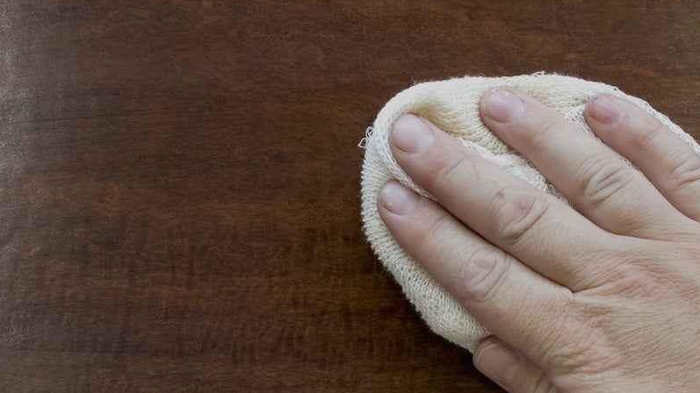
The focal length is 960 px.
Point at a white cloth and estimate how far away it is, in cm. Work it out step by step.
Pixel: (484, 143)
Endpoints: (386, 264), (545, 75)
Span in the image = sqrt((545 - 386)^2 + (264 - 75)^2) = 247 px
Physical span ≈ 8.5 cm
Depth = focal length * physical span / span in the image = 960 * 8.5 / 247 = 33.0 cm
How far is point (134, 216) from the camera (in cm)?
33.6
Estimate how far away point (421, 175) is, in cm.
31.8
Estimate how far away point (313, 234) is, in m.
0.34
